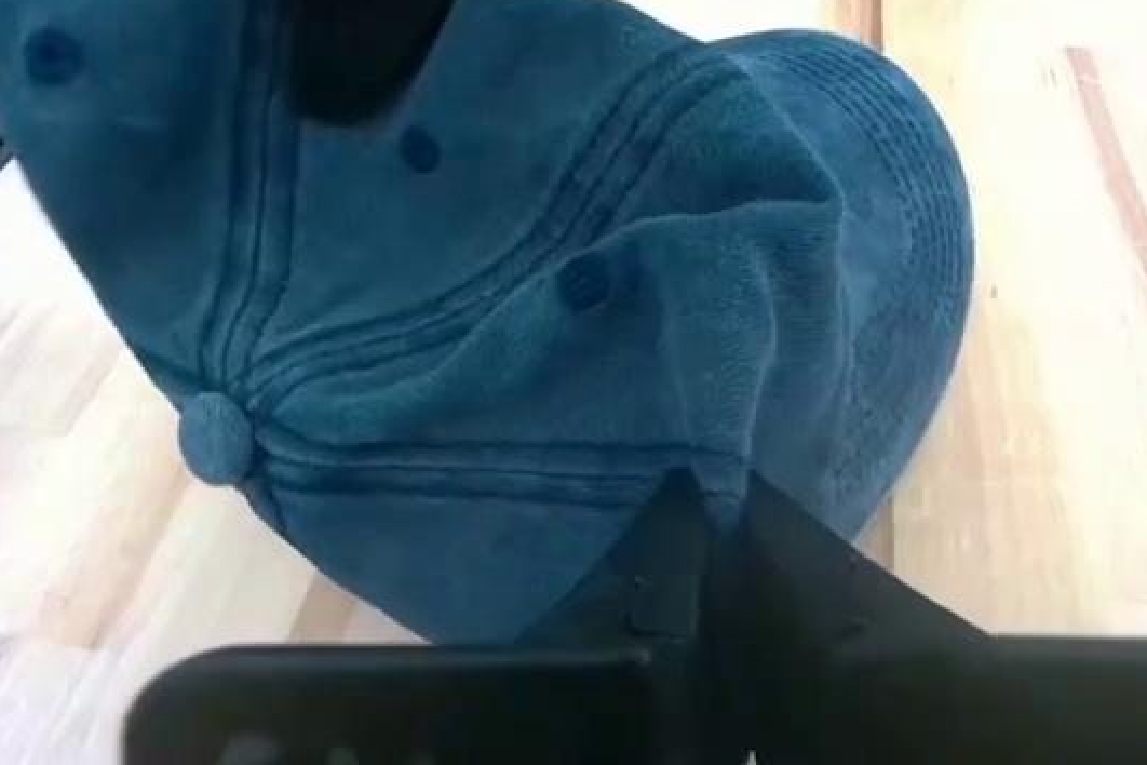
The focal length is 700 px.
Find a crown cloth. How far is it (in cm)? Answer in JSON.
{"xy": [707, 467], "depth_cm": 10.3}
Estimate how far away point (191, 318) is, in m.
0.129
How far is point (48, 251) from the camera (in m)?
0.249
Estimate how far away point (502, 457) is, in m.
0.113
